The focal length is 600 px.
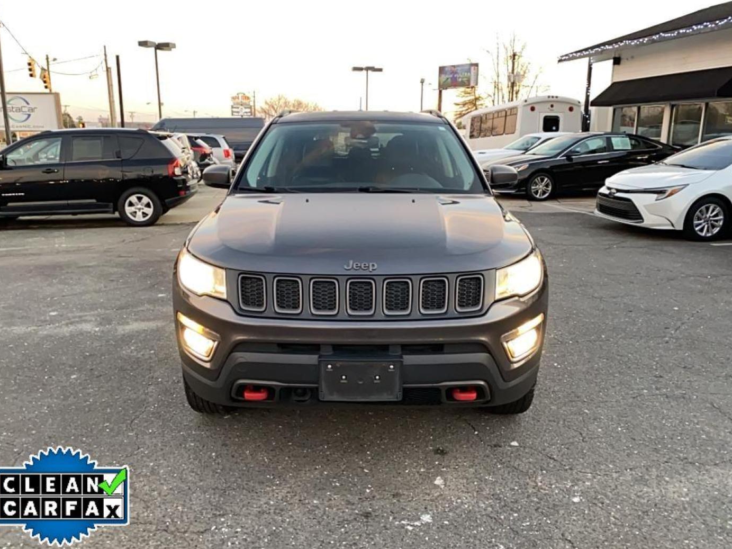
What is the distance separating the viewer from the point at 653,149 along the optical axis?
1440cm

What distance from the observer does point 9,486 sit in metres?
2.71

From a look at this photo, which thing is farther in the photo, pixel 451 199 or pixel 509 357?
pixel 451 199

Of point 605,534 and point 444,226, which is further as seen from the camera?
point 444,226

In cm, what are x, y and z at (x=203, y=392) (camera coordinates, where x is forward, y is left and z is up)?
(280, 76, -55)

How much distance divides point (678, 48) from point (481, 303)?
22.0 m

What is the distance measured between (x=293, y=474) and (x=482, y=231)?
1485mm

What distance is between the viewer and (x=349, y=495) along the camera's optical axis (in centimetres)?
269

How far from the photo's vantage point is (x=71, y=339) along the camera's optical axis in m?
4.61

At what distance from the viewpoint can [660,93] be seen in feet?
65.4

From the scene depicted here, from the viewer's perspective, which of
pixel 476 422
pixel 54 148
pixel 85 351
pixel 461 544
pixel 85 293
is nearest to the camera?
pixel 461 544

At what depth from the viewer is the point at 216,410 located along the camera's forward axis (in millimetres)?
3162

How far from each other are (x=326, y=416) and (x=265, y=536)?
1028 millimetres

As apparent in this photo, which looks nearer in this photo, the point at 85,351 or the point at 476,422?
the point at 476,422

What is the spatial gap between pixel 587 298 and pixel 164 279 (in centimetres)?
435

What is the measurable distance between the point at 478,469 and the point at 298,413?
42.3 inches

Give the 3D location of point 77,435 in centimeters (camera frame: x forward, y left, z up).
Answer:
(314, 152, -85)

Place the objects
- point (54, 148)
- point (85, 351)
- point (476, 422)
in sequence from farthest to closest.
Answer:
point (54, 148)
point (85, 351)
point (476, 422)

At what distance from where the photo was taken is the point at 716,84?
17401 mm

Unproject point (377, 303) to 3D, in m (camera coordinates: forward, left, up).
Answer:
(2.60, -0.05, -0.12)

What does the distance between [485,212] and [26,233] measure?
353 inches

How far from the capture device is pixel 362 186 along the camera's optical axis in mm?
3779

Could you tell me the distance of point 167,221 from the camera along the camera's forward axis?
1102 cm
